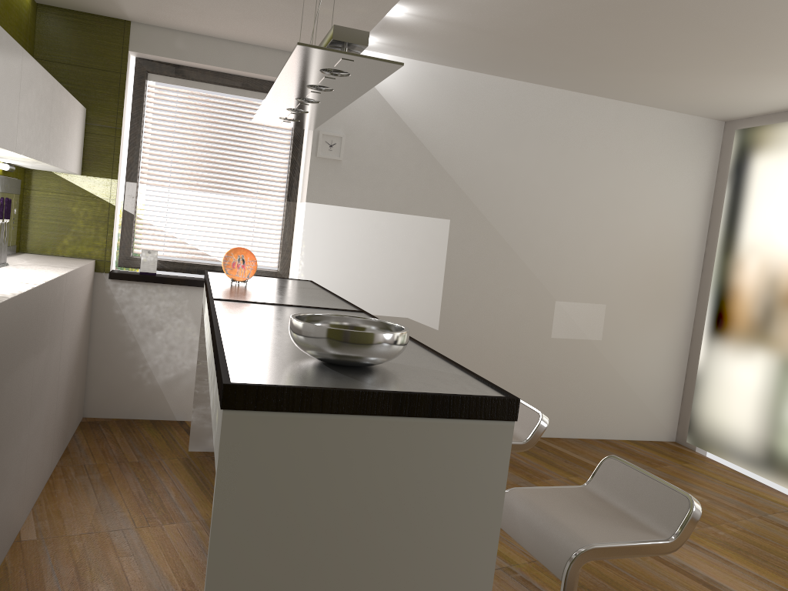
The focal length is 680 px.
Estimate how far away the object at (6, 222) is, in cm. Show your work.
Edge pixels: (11, 199), (7, 245)
Physical size ~ 23.8 cm
Apparent size = sqrt((11 - 7)**2 + (245 - 199)**2) = 46 px
Distance from the camera = focal length * physical size / apparent size = 680 * 23.8 / 46 = 351.8 cm
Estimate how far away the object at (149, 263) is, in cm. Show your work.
Edge pixels: (148, 249), (148, 273)
Physical size ~ 16.9 cm
Apparent size = 273 - 249 = 24 px
Distance from the camera = focal length * physical size / apparent size = 680 * 16.9 / 24 = 478.8 cm
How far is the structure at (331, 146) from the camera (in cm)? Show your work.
Edge pixels: (318, 144), (343, 148)
Physical size ~ 17.8 cm
Apparent size = sqrt((343 - 318)**2 + (148 - 144)**2) = 25 px
Distance from the camera = focal length * physical size / apparent size = 680 * 17.8 / 25 = 484.2 cm
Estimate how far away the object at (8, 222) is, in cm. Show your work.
Edge pixels: (9, 198), (7, 245)
Physical size ~ 24.7 cm
Apparent size = sqrt((9 - 7)**2 + (245 - 198)**2) = 47 px
Distance from the camera = focal length * physical size / apparent size = 680 * 24.7 / 47 = 357.4 cm
